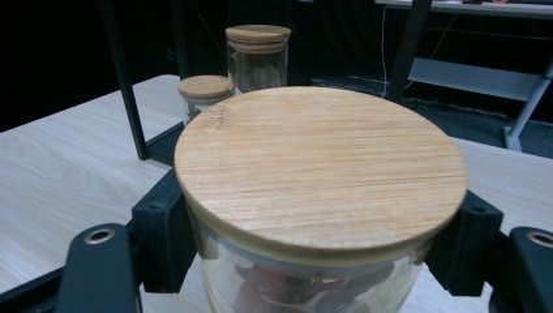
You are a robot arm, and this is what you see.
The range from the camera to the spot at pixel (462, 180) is 65mm.
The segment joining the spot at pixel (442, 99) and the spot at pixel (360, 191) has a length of 2372mm.
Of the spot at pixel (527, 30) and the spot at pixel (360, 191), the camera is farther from the spot at pixel (527, 30).
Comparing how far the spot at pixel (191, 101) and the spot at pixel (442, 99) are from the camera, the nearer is the spot at pixel (191, 101).
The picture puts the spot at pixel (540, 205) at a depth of 330mm.
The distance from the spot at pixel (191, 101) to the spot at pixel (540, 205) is 424mm.
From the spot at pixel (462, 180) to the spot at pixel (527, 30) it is 2115mm.
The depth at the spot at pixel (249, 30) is 283mm.
